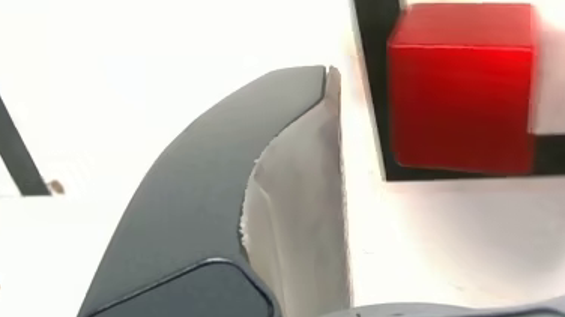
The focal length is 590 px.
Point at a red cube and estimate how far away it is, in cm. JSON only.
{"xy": [463, 60], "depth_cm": 15.8}
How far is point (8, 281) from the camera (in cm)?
33.5
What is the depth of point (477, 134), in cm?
16.7
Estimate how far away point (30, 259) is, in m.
0.319
